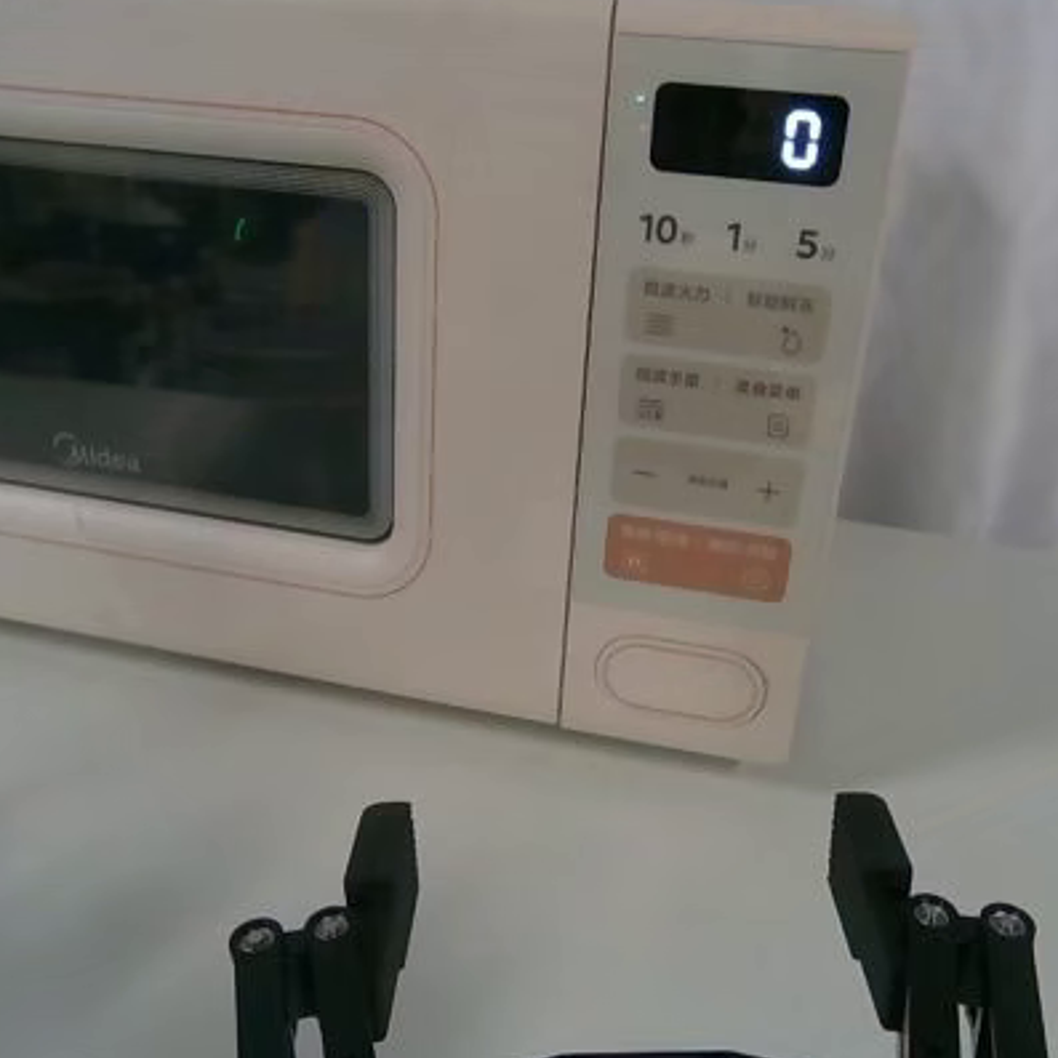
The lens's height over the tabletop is 24.3 cm.
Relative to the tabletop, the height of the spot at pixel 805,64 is 23.8 cm.
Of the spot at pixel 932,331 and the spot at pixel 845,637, the spot at pixel 932,331 is higher.
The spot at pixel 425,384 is 13.3 cm above the tabletop.
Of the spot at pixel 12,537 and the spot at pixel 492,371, the spot at pixel 12,537 is lower.
